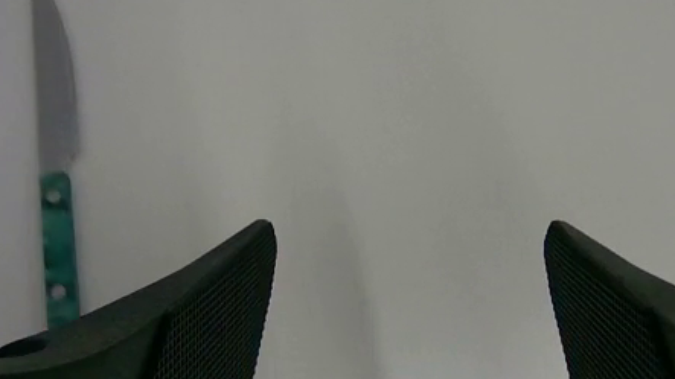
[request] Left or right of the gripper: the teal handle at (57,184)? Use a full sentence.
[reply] With respect to the fingers, the teal handle at (57,184) is located on the left.
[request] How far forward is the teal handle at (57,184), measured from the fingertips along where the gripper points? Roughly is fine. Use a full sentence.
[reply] The approach depth from the fingertips to the teal handle at (57,184) is about 9 cm.
